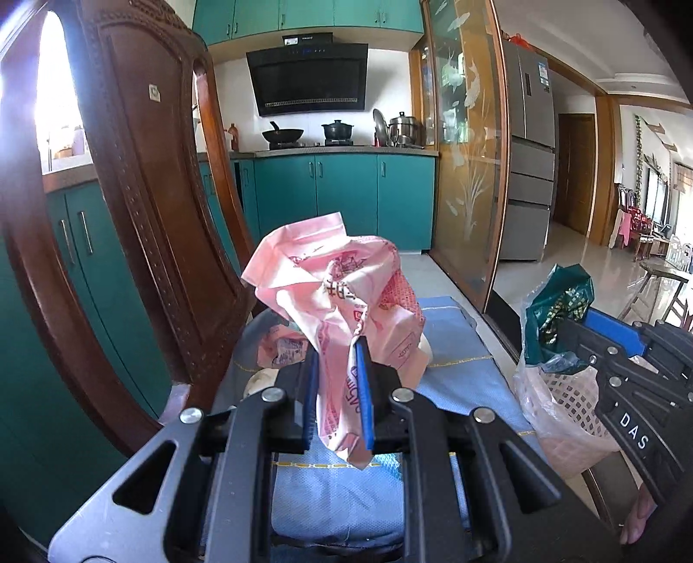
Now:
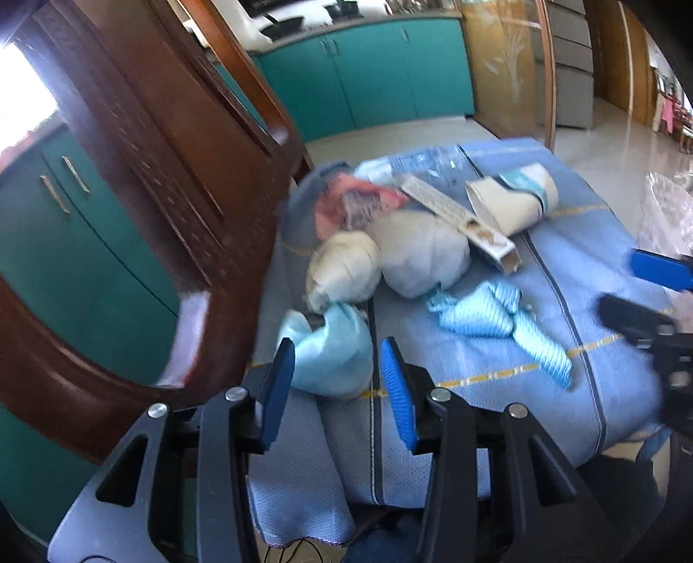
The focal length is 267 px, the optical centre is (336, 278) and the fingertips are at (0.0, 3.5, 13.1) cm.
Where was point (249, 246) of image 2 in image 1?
[217, 356]
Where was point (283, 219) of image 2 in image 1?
[238, 342]
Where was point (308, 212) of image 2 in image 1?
[255, 341]
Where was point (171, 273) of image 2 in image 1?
[162, 352]
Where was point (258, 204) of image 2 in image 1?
[226, 329]
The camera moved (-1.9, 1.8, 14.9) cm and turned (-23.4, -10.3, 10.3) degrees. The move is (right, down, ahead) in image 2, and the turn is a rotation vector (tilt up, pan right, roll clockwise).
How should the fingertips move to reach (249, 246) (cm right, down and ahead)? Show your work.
Match in image 1: (217, 356)
Lens distortion: too large to triangulate
Estimated depth ≈ 19.0 cm
Right of the camera ≈ -6.5 cm
Down from the camera ≈ -2.4 cm
Offset = (right, down, depth) - fingertips = (-6.5, -2.4, 19.0) - (0.0, 3.5, 13.1) = (-6.5, -5.9, 5.9) cm
Is that point where the fingertips would close? no
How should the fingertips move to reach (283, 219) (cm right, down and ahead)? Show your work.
Match in image 1: (238, 342)
Lens distortion: too large to triangulate
Estimated depth ≈ 28.5 cm
Right of the camera ≈ -5.8 cm
Down from the camera ≈ -6.5 cm
Offset = (right, down, depth) - fingertips = (-5.8, -6.5, 28.5) - (0.0, 3.5, 13.1) = (-5.8, -10.0, 15.4) cm
Is that point where the fingertips would close? no
